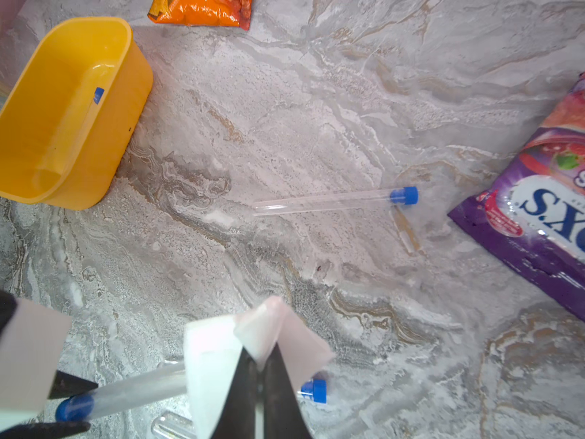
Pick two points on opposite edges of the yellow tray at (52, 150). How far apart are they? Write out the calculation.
Physical span: about 16.6 cm
Edges: (14, 87), (129, 138)
Span in pixels = sqrt((129 - 14)^2 + (138 - 87)^2) = 126 px
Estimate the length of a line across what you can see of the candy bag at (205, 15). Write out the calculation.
Physical span: about 15.0 cm
Edges: (147, 15), (250, 15)
Span in pixels = 250 - 147 = 103 px
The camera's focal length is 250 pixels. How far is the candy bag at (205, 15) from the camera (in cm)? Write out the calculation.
Depth = focal length * physical span / span in pixels = 250 * 15.0 / 103 = 36.4 cm
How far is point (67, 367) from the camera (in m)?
0.28
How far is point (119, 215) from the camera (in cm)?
31.5
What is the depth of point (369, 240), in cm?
23.6
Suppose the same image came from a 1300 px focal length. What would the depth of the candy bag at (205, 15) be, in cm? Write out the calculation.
Depth = focal length * physical span / span in pixels = 1300 * 15.0 / 103 = 189.3 cm
